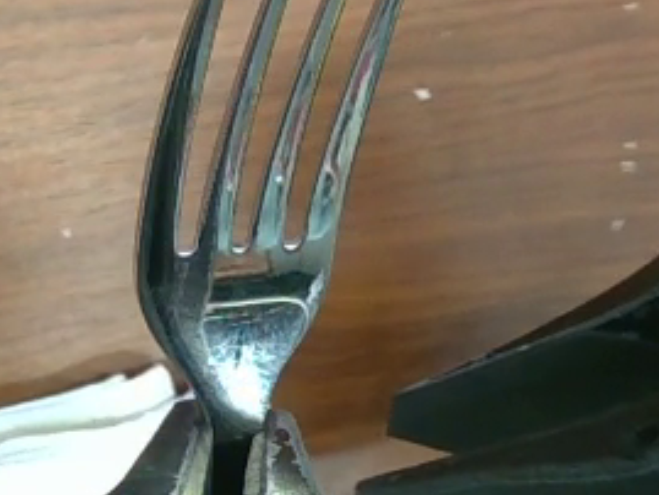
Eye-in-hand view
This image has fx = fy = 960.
Q1. For this image, determine the depth of the surface at (x=243, y=442).
A1. 0.125 m

Q2. What's the z-distance of the surface at (x=388, y=398) from the camera?
A2. 0.281 m

Q3. Is the surface at (x=128, y=165) more in the foreground than the surface at (x=395, y=182)? Yes or no?
A3. yes

Q4. Calculate the distance from the surface at (x=447, y=128) to the surface at (x=395, y=182).
A4. 0.024 m

